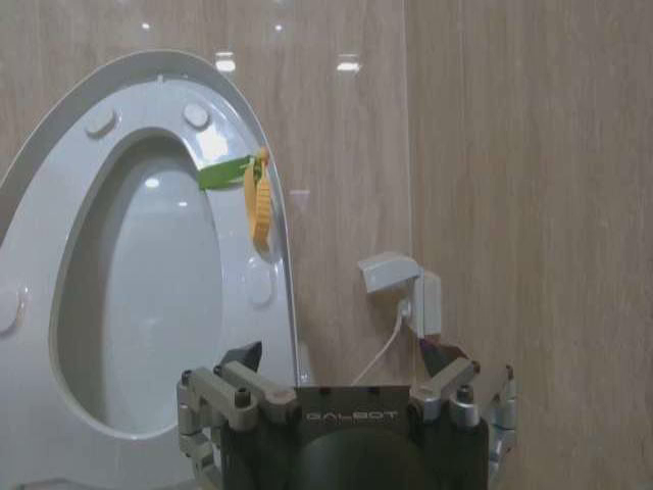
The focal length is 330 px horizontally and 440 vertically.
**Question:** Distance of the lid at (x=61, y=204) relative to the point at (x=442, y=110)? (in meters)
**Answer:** 0.623 m

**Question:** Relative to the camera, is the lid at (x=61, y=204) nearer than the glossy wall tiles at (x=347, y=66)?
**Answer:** yes

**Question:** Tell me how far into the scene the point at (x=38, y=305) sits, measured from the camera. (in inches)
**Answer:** 15.6 in

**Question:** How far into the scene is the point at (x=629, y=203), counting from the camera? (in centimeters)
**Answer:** 29.5 cm

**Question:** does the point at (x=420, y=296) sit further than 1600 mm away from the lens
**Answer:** no

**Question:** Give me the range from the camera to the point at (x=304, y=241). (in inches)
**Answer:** 31.5 in

